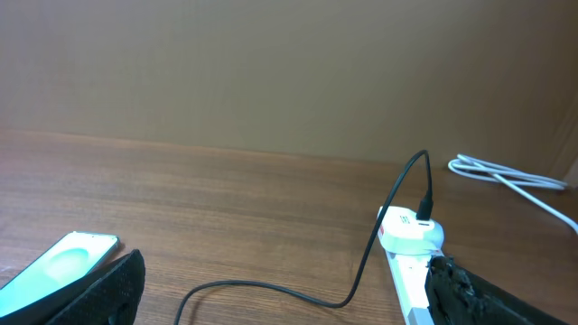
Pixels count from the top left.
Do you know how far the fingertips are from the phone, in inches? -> Roughly 13.6 in
